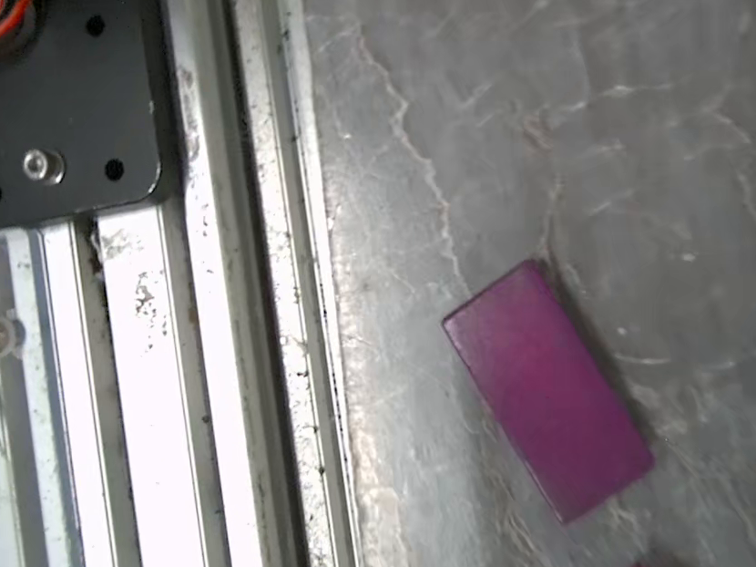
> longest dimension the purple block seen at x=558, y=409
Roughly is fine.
Along its longest axis, the purple block seen at x=558, y=409 measures 6 centimetres.
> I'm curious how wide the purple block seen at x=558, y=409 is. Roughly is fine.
In reality, the purple block seen at x=558, y=409 is 3 centimetres wide.
